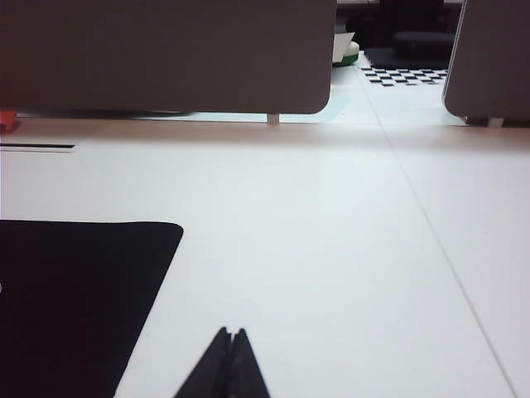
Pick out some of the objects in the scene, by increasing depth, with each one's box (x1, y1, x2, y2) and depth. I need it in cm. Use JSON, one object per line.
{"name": "black mouse pad", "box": [0, 221, 183, 398], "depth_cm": 33.0}
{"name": "gray desk divider panel", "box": [0, 0, 336, 114], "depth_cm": 62.9}
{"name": "gray desk divider panel", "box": [443, 0, 530, 119], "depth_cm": 63.1}
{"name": "red plastic object", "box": [0, 110, 17, 132], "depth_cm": 67.1}
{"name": "black and white checkerboard", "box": [359, 67, 447, 87], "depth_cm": 98.5}
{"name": "green and white object", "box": [333, 41, 359, 66], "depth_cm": 109.9}

